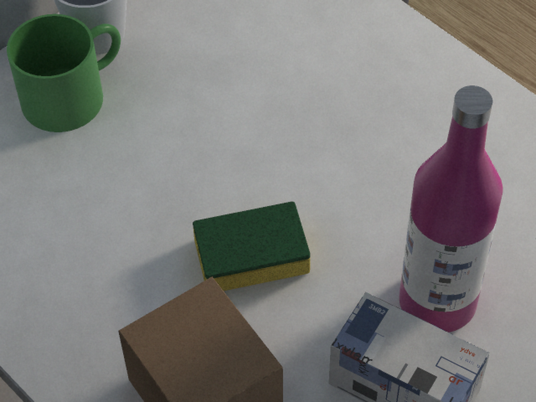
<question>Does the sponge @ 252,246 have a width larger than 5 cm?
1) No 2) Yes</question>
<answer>2)</answer>
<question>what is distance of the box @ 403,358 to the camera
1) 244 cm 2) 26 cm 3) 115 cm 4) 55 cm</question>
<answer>3)</answer>
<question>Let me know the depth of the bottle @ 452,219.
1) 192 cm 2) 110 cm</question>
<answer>2)</answer>
